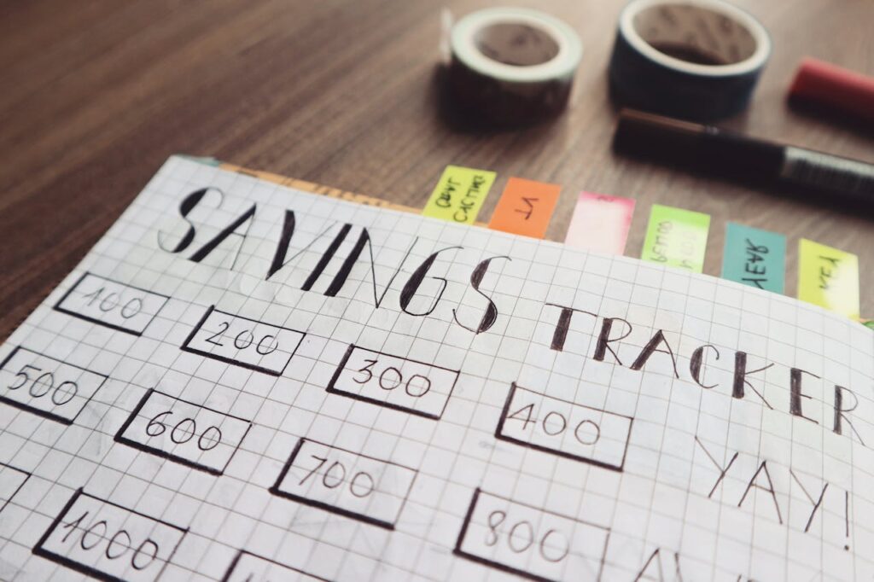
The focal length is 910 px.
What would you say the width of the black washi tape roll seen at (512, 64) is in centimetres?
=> Roughly 3.2 cm.
